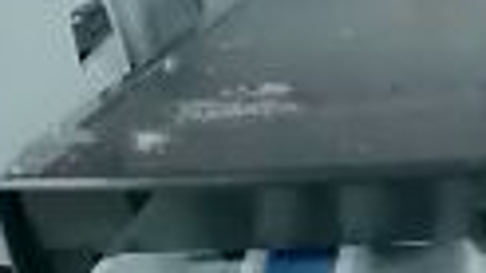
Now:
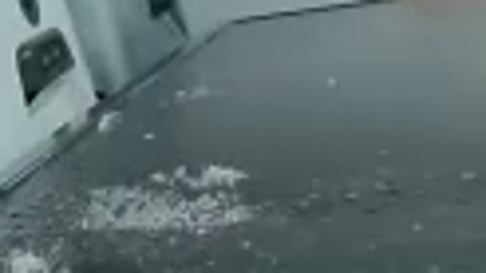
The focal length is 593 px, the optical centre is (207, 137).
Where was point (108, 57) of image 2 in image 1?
[133, 30]
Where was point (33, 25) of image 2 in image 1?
out of view
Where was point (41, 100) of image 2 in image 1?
[90, 61]
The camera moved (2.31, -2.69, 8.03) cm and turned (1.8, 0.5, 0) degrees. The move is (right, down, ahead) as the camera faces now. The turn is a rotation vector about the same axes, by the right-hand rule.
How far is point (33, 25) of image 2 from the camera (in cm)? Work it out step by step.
Match in image 1: out of view, so can't triangulate
Depth by eye ~ 56.5 cm
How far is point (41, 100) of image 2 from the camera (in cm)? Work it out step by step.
Match in image 1: (90, 61)
Lens distortion: small
Without the rotation = (90, 61) rotated by (-1.8, -0.5, 0) degrees = (85, 80)
Shift in x = 85 - 41 = 44 px
Pixels from centre = 85 - 207 = -122 px
Depth = (focal length * move right - pixels from centre * move ahead) / shift = (593 * 2.31 - (-122) * 8.03) / 44 = (1369.83 - (-979.66)) / 44 = 2349.49 / 44 = 53.4 cm
